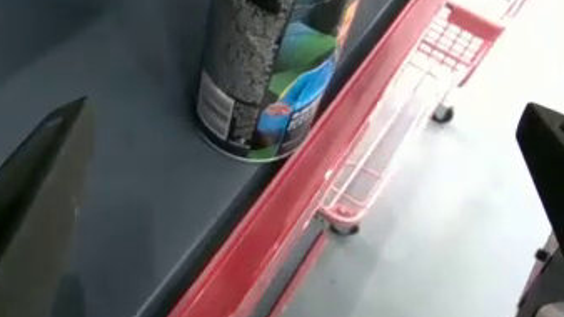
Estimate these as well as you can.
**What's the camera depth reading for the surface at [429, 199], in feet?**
roughly 4.8 ft

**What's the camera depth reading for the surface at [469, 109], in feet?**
roughly 5.4 ft

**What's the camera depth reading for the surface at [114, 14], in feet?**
roughly 1.1 ft

